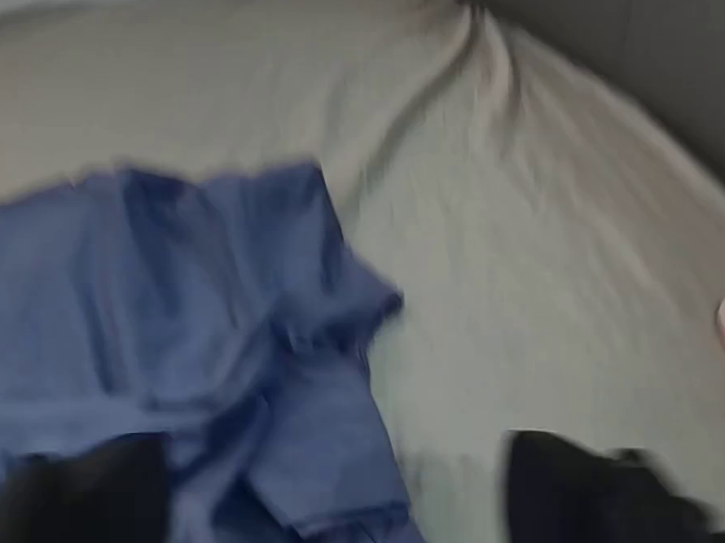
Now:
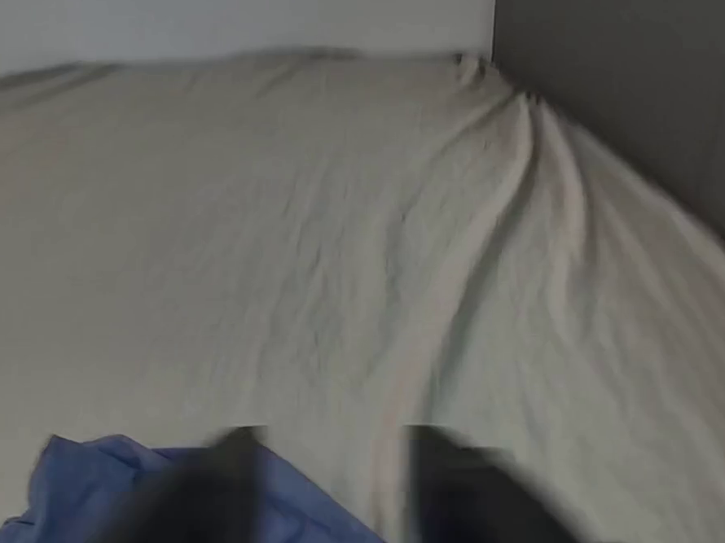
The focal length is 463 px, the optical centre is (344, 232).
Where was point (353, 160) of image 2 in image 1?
[304, 50]
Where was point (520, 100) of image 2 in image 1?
[464, 9]
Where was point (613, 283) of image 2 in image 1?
[532, 129]
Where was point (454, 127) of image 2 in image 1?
[398, 26]
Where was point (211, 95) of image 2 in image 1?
[177, 15]
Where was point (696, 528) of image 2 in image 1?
[612, 300]
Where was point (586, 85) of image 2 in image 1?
out of view
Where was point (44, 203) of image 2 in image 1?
[30, 101]
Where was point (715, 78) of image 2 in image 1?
out of view
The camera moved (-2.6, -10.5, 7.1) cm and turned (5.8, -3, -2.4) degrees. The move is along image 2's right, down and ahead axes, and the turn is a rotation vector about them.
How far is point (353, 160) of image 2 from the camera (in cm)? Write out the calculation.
In image 1: (304, 50)
Lens distortion: too large to triangulate
Estimated depth ≈ 58.3 cm
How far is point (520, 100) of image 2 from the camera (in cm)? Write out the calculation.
In image 1: (464, 9)
Lens distortion: too large to triangulate
Estimated depth ≈ 82.7 cm
